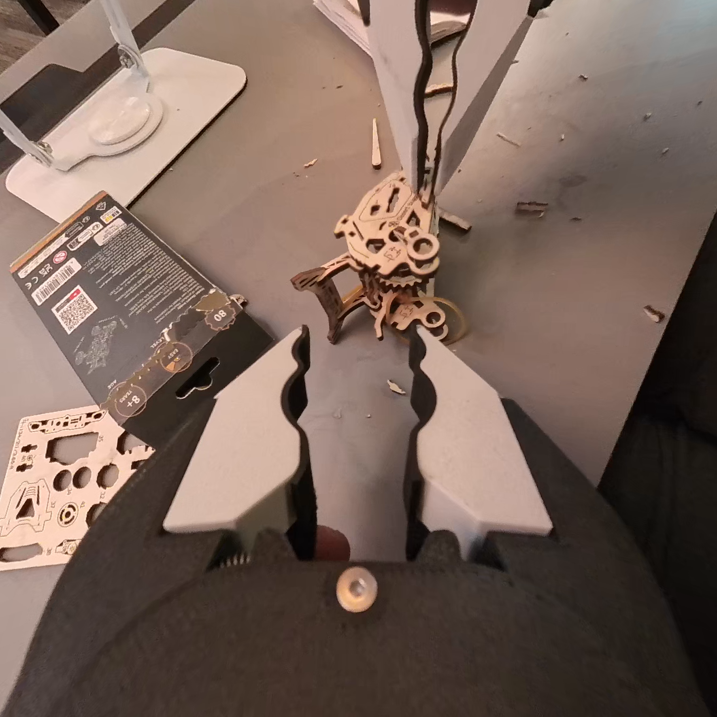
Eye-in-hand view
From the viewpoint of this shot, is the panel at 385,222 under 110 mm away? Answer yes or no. No
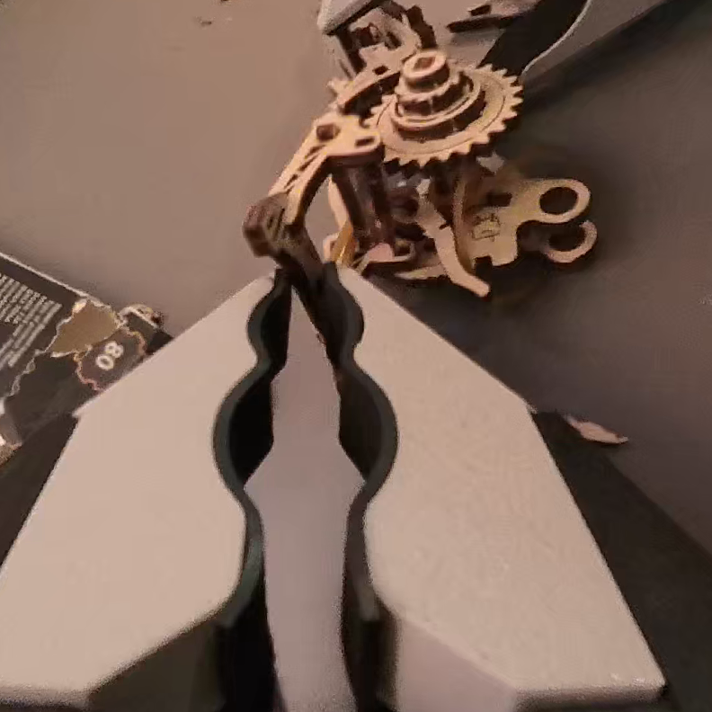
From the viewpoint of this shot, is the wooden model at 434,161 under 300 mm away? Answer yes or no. Yes
